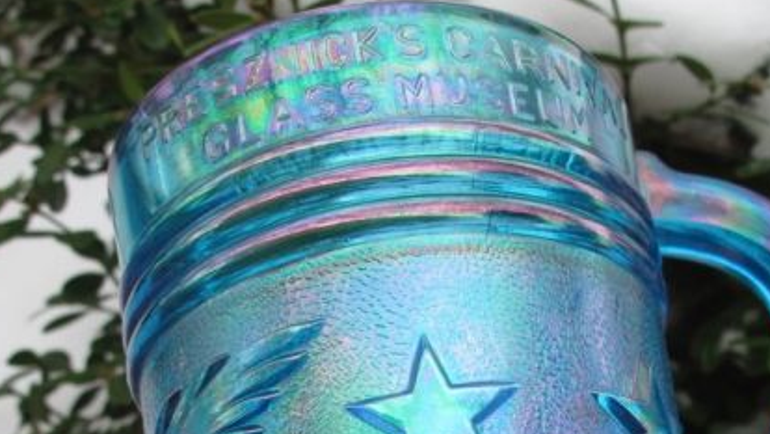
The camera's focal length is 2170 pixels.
Estimate the camera's range to the mug rim. (Unit: cm) No need to be exact. -> 31cm
